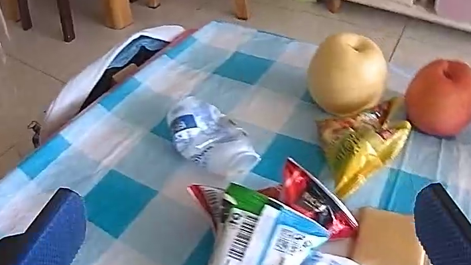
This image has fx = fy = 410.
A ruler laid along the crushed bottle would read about 0.09 meters.
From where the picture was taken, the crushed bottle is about 0.36 meters away.
